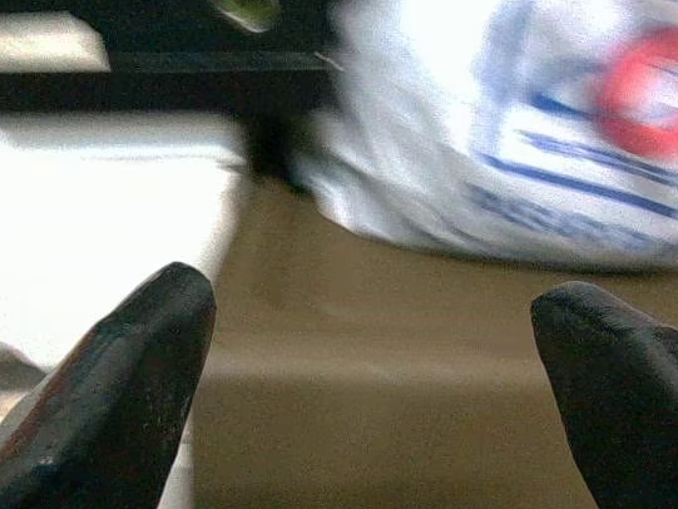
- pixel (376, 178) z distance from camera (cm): 31.7
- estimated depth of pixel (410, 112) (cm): 28.8
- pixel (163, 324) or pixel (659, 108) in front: pixel (163, 324)
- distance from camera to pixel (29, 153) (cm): 29.9
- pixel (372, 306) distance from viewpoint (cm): 26.2
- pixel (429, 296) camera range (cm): 27.7
